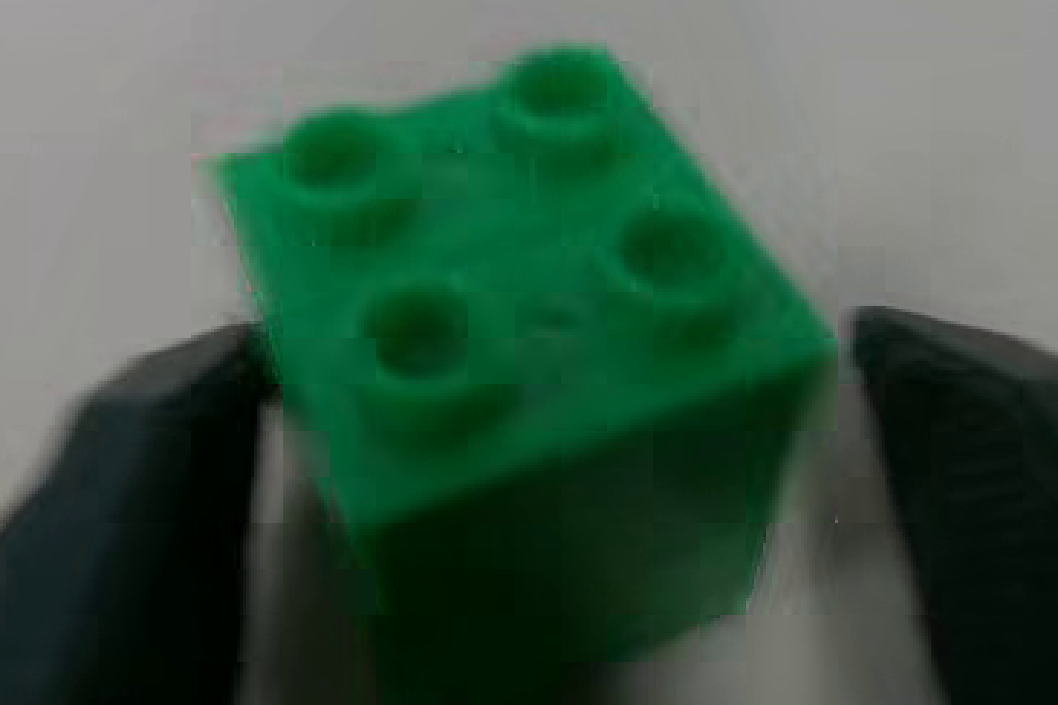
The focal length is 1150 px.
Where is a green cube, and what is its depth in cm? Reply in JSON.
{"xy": [556, 371], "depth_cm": 7.5}
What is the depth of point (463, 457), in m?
0.07
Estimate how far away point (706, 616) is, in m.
0.10
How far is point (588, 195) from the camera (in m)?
0.09
